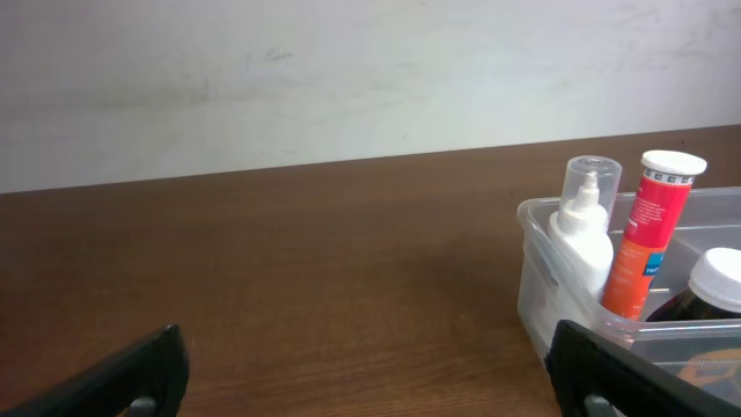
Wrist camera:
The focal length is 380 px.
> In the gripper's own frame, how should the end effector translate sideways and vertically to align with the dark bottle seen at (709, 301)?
right 7.0 inches, down 2.3 inches
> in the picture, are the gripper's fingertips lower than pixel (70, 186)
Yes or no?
yes
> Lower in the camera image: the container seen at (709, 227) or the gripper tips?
the gripper tips
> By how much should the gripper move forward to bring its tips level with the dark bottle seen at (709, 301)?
3.3 inches
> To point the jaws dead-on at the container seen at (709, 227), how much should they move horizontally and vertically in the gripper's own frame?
right 11.2 inches, down 3.1 inches
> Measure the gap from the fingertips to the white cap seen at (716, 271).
8.1 inches
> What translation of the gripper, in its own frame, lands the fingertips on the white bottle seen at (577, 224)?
right 5.3 inches, down 1.8 inches, forward 5.7 inches
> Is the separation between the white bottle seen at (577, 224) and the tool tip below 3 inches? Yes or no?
no
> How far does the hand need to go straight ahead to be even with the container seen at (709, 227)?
8.1 inches
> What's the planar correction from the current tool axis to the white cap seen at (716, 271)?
right 7.1 inches, down 1.7 inches
